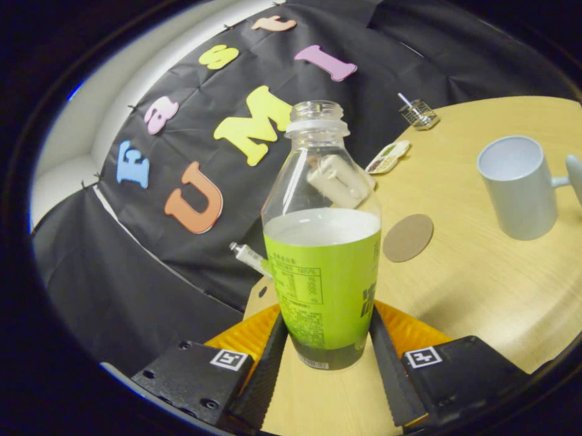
Compute the norm of the vector from point 472,133 to point 225,132.
[a] 89 centimetres
[b] 146 centimetres
[c] 55 centimetres
a
If I'm looking through this camera, how far away is point 278,332?
[a] 19 centimetres
[b] 10 centimetres
b
How far is point 224,156 beyond point 286,236 as seen from the camera?
[a] 72 centimetres
[b] 16 centimetres
[c] 34 centimetres
a
